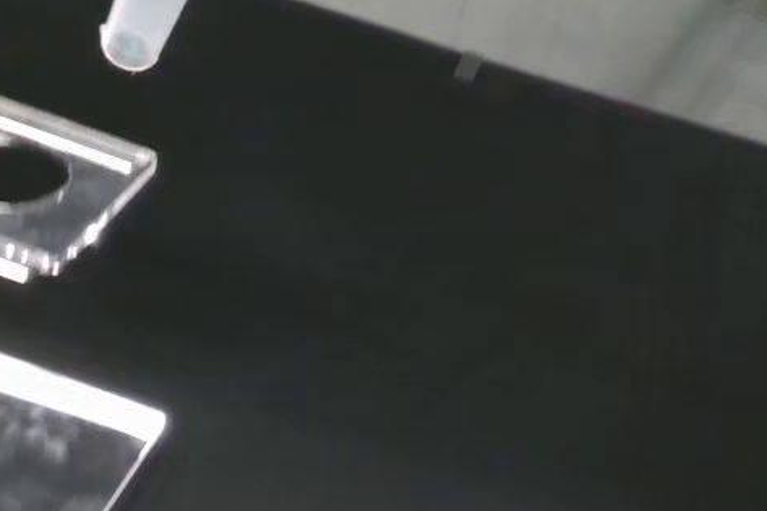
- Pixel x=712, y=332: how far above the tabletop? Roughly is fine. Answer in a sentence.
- Its height is 0 in.
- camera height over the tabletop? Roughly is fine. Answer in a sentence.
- It's 17 in up.
